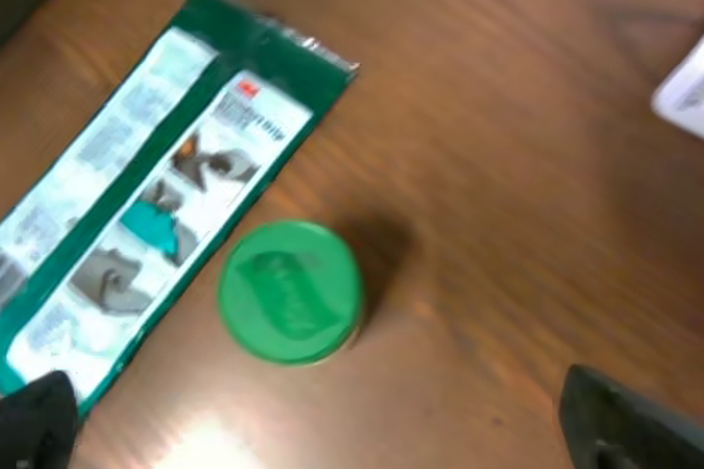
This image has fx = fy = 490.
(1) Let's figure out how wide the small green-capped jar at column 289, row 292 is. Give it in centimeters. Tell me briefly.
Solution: That'd be about 6.7 cm.
